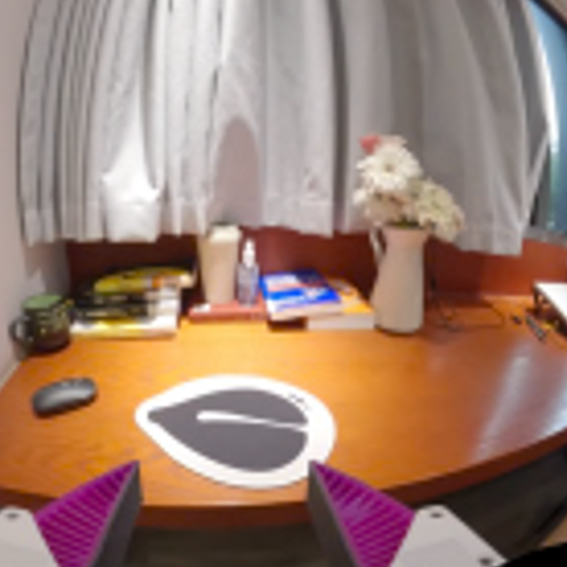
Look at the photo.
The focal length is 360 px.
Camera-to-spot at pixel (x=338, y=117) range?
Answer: About 0.71 metres
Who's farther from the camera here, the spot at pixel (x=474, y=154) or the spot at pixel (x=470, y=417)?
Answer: The spot at pixel (x=474, y=154)
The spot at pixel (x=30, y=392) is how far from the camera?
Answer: About 0.45 metres
